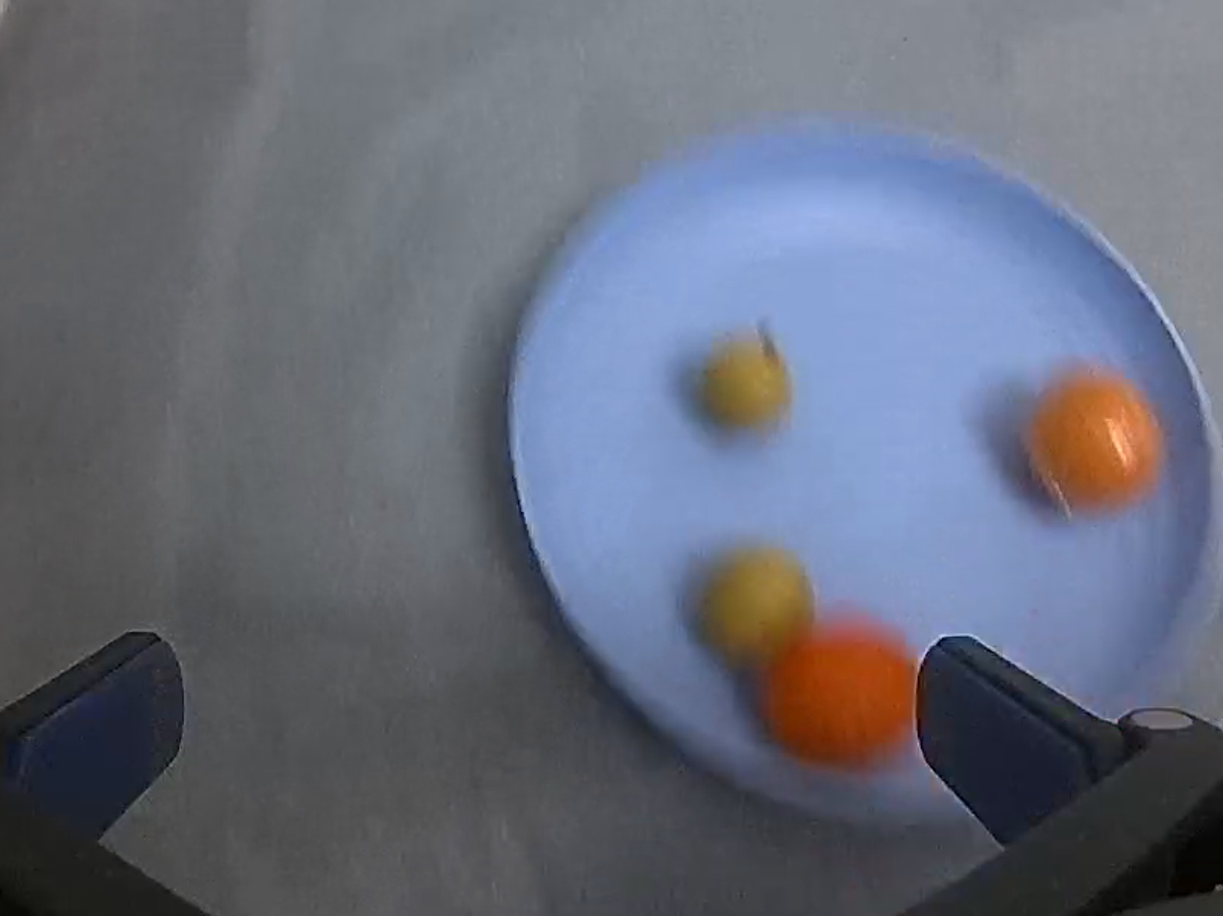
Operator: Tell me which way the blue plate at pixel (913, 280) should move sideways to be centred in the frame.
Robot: left
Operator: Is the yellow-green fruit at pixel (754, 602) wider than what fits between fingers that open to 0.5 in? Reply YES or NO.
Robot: YES
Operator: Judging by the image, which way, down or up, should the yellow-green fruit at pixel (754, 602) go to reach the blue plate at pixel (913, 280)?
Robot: up
